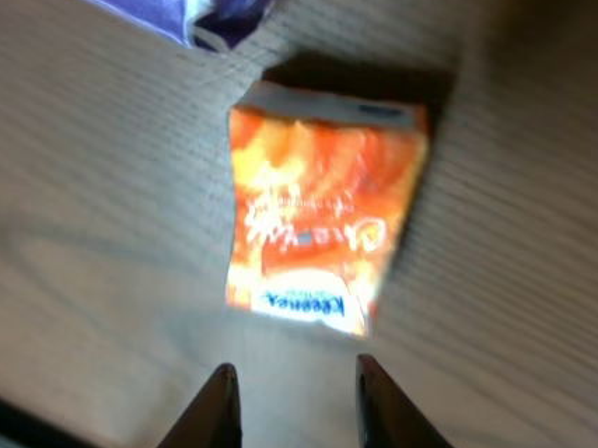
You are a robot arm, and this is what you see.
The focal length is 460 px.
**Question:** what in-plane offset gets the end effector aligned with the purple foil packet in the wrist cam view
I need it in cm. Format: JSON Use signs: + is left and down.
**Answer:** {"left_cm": 1.4, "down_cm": -7.3}

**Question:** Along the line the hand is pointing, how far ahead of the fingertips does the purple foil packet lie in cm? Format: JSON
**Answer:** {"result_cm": 2.2}

